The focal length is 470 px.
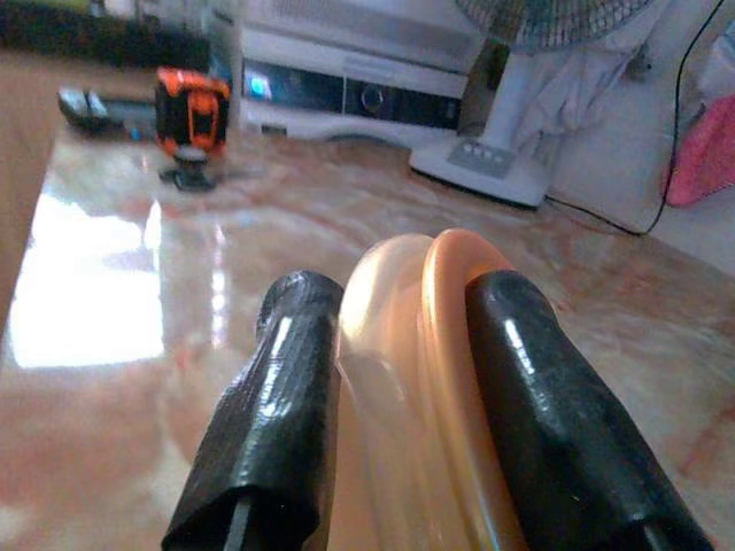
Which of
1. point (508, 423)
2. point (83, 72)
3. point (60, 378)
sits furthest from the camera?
point (83, 72)

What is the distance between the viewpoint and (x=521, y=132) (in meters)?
0.956

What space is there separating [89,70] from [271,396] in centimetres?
103.5

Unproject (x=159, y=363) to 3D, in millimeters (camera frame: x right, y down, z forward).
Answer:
(-123, 51, 267)

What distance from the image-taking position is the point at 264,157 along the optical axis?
650 mm

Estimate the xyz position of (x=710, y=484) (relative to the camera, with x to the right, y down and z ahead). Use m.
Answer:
(0.209, 0.130, 0.284)

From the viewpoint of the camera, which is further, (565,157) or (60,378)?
(565,157)

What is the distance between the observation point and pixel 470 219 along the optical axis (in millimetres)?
617

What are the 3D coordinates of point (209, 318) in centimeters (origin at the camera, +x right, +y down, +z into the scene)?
(-10.9, 3.0, 31.3)

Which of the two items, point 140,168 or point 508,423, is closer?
point 508,423

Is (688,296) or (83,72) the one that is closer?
(688,296)

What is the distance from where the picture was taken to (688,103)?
75.1cm

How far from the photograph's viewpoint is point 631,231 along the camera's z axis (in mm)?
767

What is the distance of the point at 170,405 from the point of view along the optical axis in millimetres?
243

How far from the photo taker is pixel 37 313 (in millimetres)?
278

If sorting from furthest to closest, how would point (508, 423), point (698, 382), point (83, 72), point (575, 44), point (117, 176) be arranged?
point (83, 72) > point (575, 44) > point (117, 176) > point (698, 382) > point (508, 423)

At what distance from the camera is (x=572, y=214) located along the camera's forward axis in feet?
2.514

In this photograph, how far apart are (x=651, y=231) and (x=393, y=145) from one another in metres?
0.540

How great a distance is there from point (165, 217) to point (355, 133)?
62.6cm

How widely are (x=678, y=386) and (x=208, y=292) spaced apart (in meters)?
0.381

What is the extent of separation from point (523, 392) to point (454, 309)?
0.021 m

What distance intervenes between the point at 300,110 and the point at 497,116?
15.26 inches

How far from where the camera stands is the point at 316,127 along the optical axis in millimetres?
945
